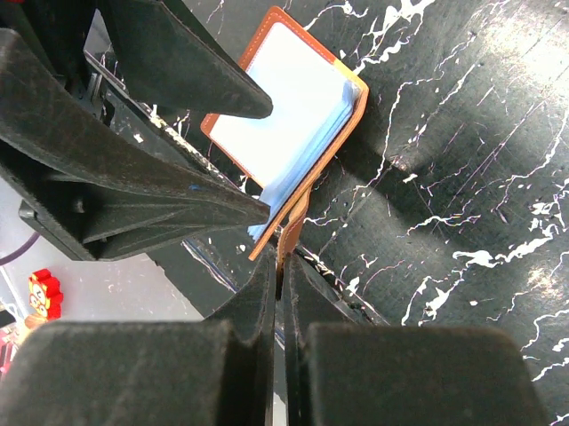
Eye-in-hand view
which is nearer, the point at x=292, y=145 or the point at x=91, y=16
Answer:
The point at x=91, y=16 is closest.
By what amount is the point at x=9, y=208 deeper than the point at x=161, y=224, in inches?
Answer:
Looks like 13.9 inches.
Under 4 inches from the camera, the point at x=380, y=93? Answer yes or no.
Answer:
No
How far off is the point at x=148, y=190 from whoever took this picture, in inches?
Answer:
About 4.5 inches from the camera.
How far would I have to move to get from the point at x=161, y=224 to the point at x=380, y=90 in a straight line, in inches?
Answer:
Roughly 5.9 inches in a straight line.
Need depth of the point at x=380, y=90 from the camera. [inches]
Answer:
Depth: 8.3 inches.
